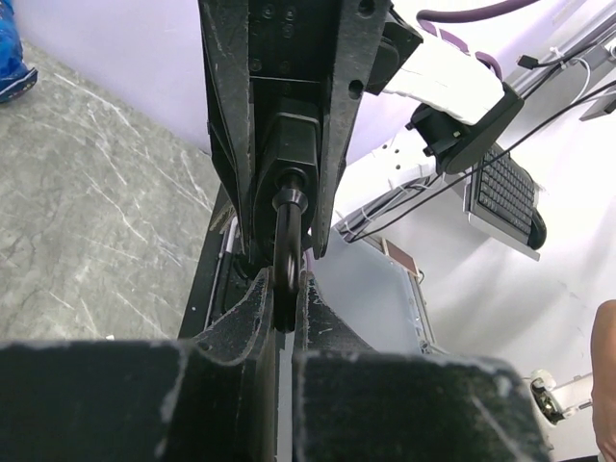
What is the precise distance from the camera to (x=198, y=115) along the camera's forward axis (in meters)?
0.732

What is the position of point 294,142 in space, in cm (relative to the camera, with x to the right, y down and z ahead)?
(-0.5, -3.7, 15.4)

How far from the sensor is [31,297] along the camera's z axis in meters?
0.381

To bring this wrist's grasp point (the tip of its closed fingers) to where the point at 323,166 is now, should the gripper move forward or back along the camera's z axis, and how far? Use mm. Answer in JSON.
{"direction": "forward", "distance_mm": 23}

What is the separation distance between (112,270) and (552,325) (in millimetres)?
1556

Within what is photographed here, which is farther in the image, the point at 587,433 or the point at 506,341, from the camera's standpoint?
the point at 506,341

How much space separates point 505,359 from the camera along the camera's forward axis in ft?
5.114

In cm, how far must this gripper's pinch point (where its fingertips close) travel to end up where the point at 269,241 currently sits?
2.4

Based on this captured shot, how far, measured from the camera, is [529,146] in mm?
918

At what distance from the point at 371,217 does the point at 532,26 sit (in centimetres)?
46.3

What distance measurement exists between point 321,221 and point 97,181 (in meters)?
0.464

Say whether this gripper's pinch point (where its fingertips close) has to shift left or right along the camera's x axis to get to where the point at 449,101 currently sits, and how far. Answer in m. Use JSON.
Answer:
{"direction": "right", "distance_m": 0.155}

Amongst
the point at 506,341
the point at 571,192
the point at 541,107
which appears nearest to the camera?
the point at 541,107

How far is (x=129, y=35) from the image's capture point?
25.05 inches

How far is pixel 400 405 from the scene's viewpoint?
0.031 meters

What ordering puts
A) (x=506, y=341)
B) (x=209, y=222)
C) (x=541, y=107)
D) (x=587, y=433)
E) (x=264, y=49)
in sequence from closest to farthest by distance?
(x=264, y=49) → (x=209, y=222) → (x=541, y=107) → (x=587, y=433) → (x=506, y=341)

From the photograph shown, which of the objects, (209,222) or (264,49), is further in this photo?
(209,222)

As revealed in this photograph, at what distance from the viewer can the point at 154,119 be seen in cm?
69.3

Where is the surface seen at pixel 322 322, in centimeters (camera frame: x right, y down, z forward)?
(0.4, 2.2, 9.1)

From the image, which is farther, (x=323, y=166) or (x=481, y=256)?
(x=481, y=256)

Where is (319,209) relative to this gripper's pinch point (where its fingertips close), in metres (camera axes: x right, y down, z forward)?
(0.012, -0.029, 0.025)

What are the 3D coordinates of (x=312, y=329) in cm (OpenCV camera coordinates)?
(0.1, 2.2, 8.6)

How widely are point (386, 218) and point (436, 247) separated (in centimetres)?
32.6

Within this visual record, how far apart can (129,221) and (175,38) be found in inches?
13.52

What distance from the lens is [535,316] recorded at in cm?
137.9

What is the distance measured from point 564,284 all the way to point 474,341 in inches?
15.06

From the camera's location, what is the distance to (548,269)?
3.985 ft
